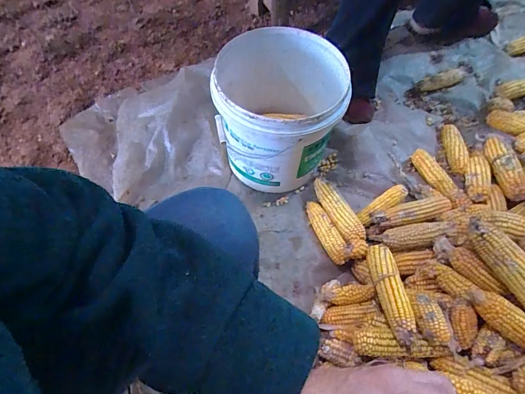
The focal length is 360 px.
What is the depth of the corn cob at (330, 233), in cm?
75.7
